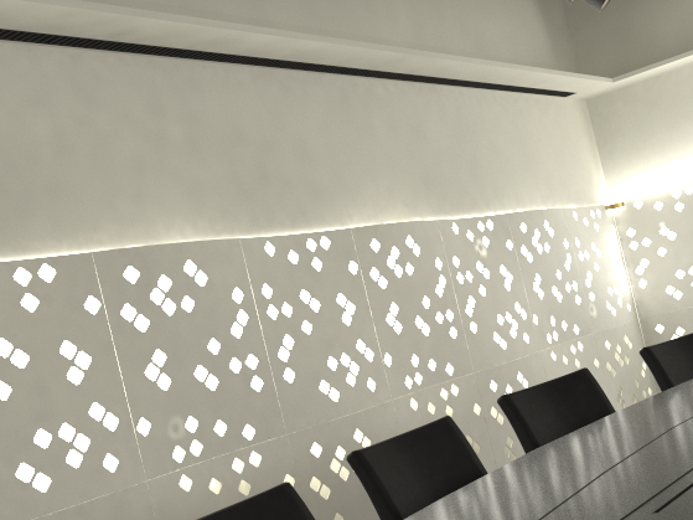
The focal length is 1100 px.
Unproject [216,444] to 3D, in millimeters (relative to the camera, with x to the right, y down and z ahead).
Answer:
(-390, 558, 3345)

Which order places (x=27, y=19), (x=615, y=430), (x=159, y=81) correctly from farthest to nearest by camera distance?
(x=159, y=81)
(x=27, y=19)
(x=615, y=430)

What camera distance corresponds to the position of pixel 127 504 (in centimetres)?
301

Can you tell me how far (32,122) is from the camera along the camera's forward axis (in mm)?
3170

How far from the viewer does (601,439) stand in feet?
7.78

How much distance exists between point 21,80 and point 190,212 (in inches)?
25.6

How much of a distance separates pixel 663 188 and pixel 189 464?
11.8ft

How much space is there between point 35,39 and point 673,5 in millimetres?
3771

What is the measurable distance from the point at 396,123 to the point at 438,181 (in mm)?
332

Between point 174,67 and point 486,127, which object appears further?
point 486,127

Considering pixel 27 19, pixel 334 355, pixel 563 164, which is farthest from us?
pixel 563 164

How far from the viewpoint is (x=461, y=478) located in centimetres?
268

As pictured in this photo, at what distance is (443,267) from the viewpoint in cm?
450

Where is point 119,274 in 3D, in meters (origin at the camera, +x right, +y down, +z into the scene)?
(-0.64, 0.04, 3.18)

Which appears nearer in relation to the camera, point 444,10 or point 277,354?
point 277,354

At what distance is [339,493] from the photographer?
368cm

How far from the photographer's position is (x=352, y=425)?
12.5 feet

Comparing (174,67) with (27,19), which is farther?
(174,67)

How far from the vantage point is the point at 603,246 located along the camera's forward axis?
5789 millimetres

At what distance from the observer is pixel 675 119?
5.86 m

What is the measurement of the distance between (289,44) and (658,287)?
2.91 meters

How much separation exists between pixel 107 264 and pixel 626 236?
139 inches

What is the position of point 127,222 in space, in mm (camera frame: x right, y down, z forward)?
(-644, -108, 3343)
